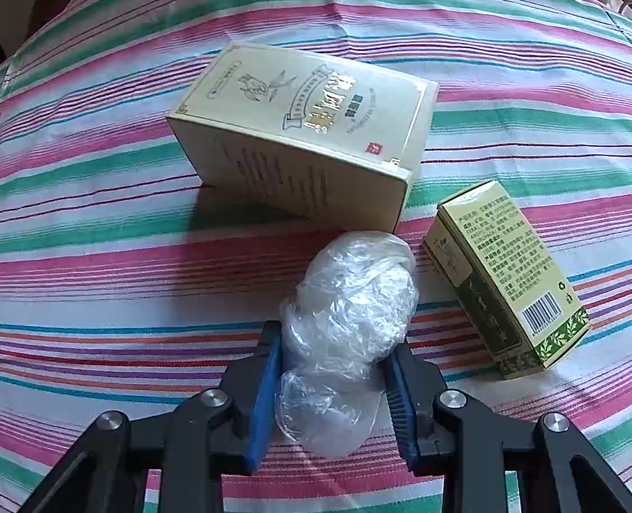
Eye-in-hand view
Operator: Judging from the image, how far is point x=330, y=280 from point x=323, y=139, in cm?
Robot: The distance is about 4.7 centimeters.
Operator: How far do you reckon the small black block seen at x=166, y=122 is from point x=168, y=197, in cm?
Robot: I can't see the small black block here.
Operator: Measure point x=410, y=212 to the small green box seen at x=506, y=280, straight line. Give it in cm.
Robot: Straight line: 5.9 centimeters.
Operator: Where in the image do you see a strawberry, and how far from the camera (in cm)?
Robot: The camera can't see the strawberry from here.
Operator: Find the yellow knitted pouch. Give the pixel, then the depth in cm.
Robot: I can't see the yellow knitted pouch here.
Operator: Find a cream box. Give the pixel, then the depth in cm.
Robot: x=311, y=125, 11.4 centimeters
